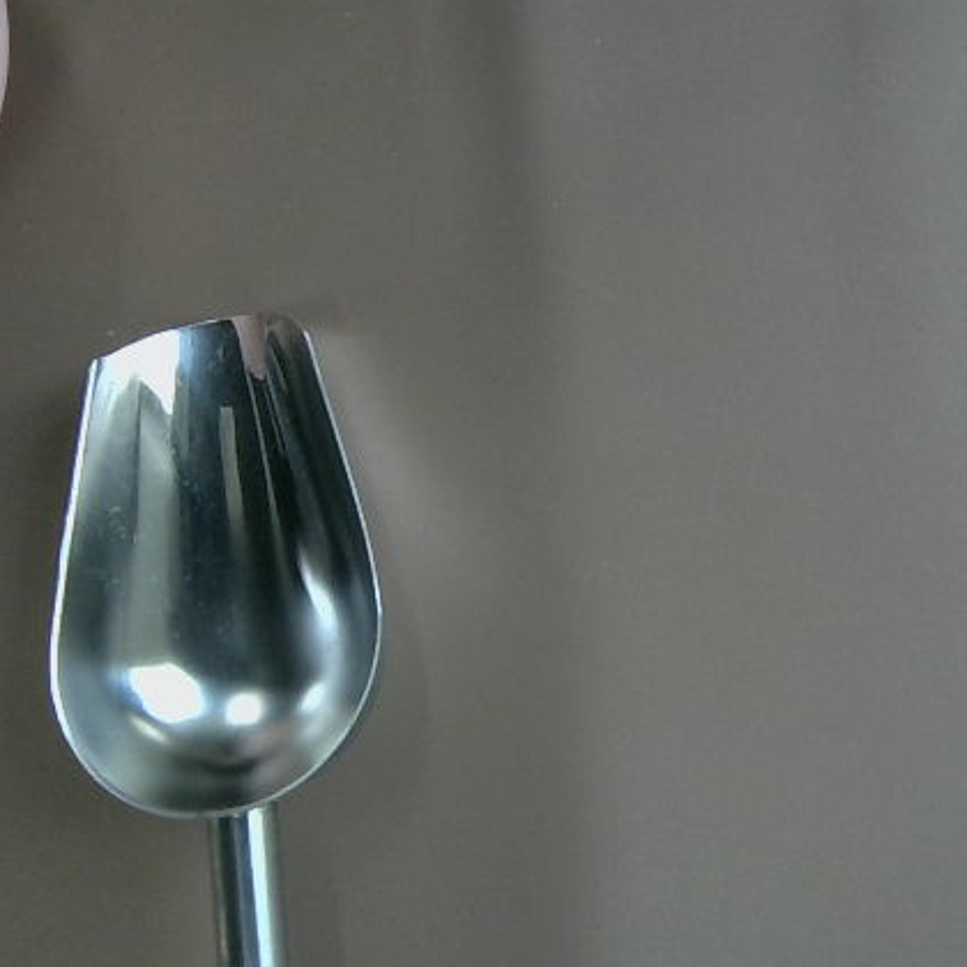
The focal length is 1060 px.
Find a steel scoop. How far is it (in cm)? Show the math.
Position in the image: (217, 602)
Edge pixels: (51, 628), (380, 650)
Size in pixels = sqrt((380 - 51)**2 + (650 - 628)**2) = 330 px
Real size ~ 9.8 cm
Depth = focal length * real size / size in pixels = 1060 * 9.8 / 330 = 31.5 cm
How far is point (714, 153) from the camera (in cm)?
33.6
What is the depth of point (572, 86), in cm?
33.9
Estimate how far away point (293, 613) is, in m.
0.315
